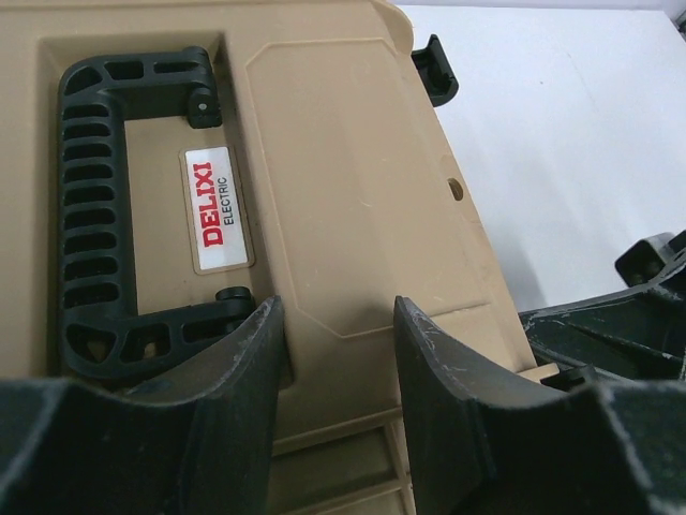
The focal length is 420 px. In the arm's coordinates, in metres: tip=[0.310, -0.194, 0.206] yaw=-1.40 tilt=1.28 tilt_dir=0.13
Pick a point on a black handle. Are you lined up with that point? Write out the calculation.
Black handle: at (97, 204)
Going straight down, the gripper lands at: (338, 315)
Error right in the picture: about -0.090 m
Error up in the picture: about 0.037 m
Picture right, in the arm's axes = (cos(yaw), sin(yaw)) = (cos(-1.40), sin(-1.40)) = (0.170, -0.985)
Picture up, in the arm's axes = (-sin(yaw), cos(yaw)) = (0.985, 0.170)
Move = error right * picture right + error up * picture up = -0.090 * (0.170, -0.985) + 0.037 * (0.985, 0.170) = (0.021, 0.095) m
Target = tip + move = (0.310, -0.194) + (0.021, 0.095) = (0.331, -0.099) m
Distance to move = sqrt(0.021^2 + 0.095^2) = 0.097 m
Lined up (within 0.02 m)? 0.097 >= 0.02, so no
